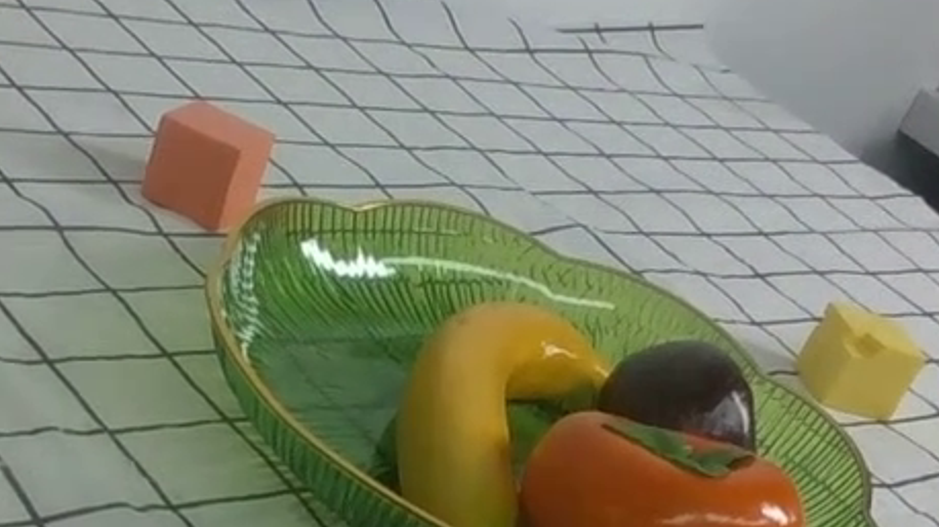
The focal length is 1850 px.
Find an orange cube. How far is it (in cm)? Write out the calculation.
Pixel: (214, 148)
Endpoints: (153, 144), (258, 186)
Size in pixels = sqrt((258 - 153)^2 + (186 - 144)^2) = 113 px
Real size ≈ 4.6 cm
Distance from the camera = focal length * real size / size in pixels = 1850 * 4.6 / 113 = 75.3 cm
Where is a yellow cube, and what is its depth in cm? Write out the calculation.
Pixel: (860, 353)
Endpoints: (812, 335), (906, 391)
Size in pixels = sqrt((906 - 812)^2 + (391 - 335)^2) = 109 px
Real size ≈ 4.9 cm
Distance from the camera = focal length * real size / size in pixels = 1850 * 4.9 / 109 = 83.2 cm
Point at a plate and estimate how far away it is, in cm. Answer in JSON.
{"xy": [341, 277], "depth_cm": 70.7}
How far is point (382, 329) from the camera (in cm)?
71.7
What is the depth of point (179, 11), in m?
0.974
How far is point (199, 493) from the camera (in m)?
0.597
